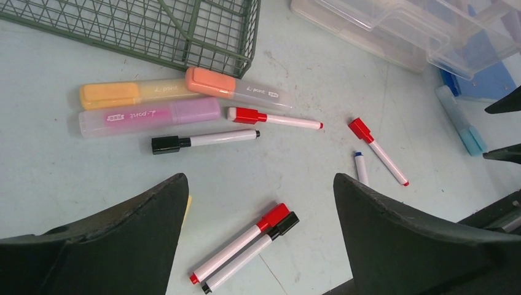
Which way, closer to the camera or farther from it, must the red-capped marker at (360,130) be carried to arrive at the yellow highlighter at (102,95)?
closer
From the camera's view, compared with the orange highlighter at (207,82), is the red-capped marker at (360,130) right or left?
right
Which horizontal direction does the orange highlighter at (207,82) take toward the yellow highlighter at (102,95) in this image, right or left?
left
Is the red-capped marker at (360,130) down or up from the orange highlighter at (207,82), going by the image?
down
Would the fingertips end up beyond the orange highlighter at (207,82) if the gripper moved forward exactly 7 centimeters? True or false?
false
